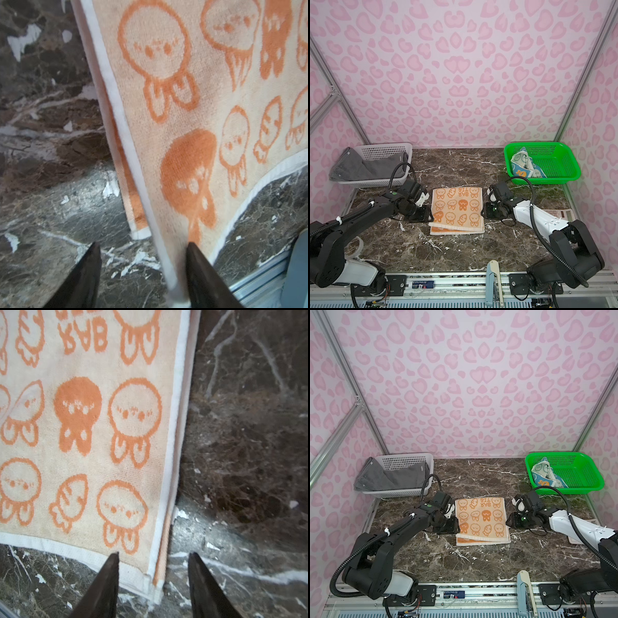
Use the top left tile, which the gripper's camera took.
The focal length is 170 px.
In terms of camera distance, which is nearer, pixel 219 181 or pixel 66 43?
pixel 66 43

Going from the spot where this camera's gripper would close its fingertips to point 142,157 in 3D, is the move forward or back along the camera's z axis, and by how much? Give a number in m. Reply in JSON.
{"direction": "forward", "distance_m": 0.019}

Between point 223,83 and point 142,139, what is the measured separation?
0.077 metres

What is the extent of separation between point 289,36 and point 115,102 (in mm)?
170

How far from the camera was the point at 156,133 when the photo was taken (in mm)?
118

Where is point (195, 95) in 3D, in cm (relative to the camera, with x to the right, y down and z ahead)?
(2.9, -4.0, 12.7)

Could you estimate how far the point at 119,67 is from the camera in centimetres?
10.6

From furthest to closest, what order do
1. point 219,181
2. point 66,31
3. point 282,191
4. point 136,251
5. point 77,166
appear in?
point 282,191, point 136,251, point 219,181, point 77,166, point 66,31

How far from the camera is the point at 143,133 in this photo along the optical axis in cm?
11.5

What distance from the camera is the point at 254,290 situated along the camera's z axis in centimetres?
29.3

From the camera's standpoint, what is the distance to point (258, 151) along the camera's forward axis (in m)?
0.179

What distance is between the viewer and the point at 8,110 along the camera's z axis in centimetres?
9.8

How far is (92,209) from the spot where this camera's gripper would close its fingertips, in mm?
62

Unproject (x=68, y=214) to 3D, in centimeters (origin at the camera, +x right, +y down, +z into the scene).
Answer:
(-6.7, 4.4, 13.1)

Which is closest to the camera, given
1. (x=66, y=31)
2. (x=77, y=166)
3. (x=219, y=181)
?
(x=66, y=31)

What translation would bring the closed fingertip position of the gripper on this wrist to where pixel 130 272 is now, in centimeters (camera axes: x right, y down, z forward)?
(-1.7, 6.2, 8.0)

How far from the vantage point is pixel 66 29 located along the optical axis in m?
0.100

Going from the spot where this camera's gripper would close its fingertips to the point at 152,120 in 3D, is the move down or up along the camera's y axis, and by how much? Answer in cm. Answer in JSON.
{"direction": "up", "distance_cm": 7.2}

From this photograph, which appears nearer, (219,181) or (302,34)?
(219,181)

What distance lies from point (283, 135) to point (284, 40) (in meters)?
0.086

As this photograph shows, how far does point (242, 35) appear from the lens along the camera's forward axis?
0.138 metres

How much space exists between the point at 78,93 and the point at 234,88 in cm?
12.0

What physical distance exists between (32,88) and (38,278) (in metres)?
0.140

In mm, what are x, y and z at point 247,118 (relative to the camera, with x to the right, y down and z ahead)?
(83, -30, 160)

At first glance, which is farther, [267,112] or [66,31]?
[267,112]

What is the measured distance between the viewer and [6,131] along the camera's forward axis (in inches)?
3.96

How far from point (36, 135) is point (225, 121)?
14.0cm
